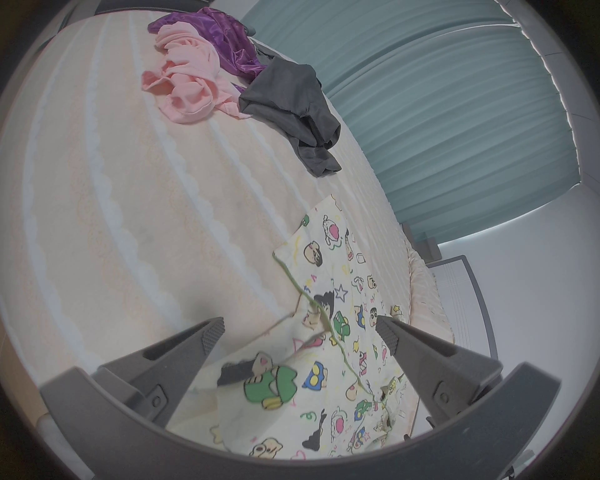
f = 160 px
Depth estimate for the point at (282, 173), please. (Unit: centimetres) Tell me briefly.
The distance from the camera to the point at (282, 173) is 24.9 cm.
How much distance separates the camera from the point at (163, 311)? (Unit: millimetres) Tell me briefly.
The camera sees the point at (163, 311) at a depth of 94 mm.
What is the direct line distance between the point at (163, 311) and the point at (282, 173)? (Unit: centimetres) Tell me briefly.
The real-world distance between the point at (163, 311) and the point at (282, 173) is approximately 23.6 cm.
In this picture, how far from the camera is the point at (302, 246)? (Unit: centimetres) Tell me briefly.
The point at (302, 246) sits 21.3 cm from the camera.
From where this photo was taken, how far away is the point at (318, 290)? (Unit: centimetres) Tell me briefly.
The depth of the point at (318, 290) is 21.2 cm.
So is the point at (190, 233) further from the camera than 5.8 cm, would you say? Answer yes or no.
Yes.
